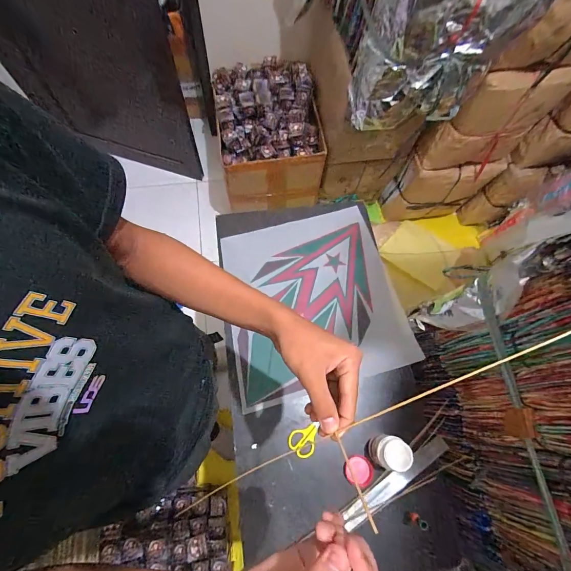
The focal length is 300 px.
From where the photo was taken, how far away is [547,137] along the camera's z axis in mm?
1267

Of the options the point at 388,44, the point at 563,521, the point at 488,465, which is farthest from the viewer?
the point at 388,44

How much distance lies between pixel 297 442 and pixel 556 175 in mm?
1608

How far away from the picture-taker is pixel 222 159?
4.367 feet

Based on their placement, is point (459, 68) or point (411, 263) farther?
point (411, 263)

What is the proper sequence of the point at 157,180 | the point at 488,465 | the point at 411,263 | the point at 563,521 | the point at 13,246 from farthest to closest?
the point at 157,180 → the point at 411,263 → the point at 488,465 → the point at 563,521 → the point at 13,246

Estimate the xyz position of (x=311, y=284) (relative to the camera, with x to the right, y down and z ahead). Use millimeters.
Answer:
(62, -3, 733)

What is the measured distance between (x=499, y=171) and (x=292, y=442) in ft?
4.938

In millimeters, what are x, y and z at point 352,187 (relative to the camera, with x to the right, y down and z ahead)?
(327, -481, 1506)

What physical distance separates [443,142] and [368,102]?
1.569ft

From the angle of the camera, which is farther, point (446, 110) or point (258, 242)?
point (446, 110)

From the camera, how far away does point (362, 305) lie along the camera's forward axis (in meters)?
0.719

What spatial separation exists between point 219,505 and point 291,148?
1414 millimetres

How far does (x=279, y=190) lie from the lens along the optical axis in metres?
1.365

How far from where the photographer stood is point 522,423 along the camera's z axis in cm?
53.0

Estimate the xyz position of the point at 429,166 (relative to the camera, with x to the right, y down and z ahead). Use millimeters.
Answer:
(629, -524, 1367)

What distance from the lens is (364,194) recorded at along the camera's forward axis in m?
1.613

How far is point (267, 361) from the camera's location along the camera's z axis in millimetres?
654

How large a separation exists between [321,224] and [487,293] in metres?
0.397

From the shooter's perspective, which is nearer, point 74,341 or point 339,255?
point 74,341

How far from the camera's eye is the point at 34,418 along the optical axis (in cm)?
19.2

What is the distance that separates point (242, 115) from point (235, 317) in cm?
123.7

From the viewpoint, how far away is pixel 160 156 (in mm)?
1663
